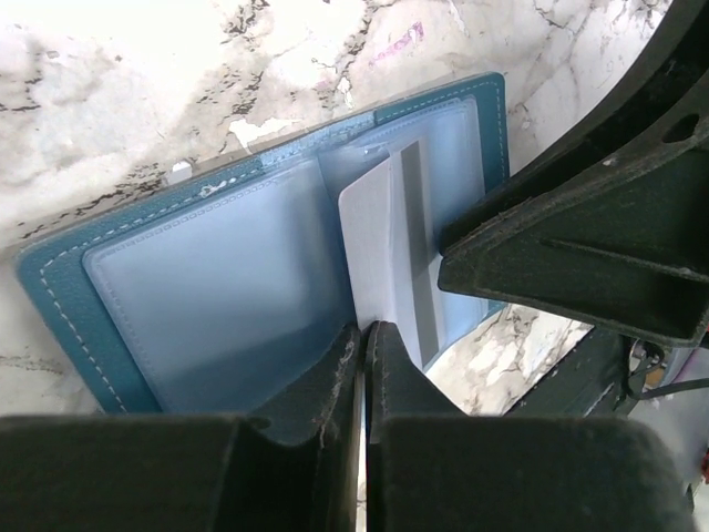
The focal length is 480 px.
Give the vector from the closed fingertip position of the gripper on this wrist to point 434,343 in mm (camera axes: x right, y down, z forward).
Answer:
(27, 10, 39)

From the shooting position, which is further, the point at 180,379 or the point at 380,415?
the point at 180,379

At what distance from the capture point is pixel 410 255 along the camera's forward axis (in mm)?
165

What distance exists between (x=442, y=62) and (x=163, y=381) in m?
0.13

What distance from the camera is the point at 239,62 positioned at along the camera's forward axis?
122 mm

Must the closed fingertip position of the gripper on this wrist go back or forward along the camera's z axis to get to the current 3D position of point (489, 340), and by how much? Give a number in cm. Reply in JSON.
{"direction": "forward", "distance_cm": 8.1}

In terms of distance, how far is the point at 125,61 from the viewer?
107mm

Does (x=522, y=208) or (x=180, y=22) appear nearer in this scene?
(x=180, y=22)

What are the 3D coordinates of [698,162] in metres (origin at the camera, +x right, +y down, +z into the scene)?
(0.093, -0.028, 0.122)

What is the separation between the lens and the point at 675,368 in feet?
1.57

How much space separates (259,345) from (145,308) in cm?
3.3

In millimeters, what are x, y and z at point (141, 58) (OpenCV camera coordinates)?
(-46, -45, 109)

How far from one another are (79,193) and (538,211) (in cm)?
11.7

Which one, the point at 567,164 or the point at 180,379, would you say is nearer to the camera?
the point at 180,379

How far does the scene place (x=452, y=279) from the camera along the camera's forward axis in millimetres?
156

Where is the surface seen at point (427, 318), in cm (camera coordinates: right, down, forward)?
(2.8, 2.0, 18.0)

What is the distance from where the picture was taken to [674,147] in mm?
115

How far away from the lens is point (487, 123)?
0.18 meters

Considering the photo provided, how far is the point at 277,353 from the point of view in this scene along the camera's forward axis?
14.3 cm

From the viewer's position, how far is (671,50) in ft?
0.45

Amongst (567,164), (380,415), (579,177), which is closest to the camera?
(380,415)

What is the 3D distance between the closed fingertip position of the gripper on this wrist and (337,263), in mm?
24

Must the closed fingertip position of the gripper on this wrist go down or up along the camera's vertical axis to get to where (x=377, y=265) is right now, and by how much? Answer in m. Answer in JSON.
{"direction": "up", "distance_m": 0.021}

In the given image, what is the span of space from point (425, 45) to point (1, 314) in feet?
0.46

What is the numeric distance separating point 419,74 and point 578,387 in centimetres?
25.6

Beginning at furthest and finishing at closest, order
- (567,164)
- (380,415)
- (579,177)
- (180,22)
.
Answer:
1. (567,164)
2. (579,177)
3. (180,22)
4. (380,415)

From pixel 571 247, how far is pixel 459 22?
89 millimetres
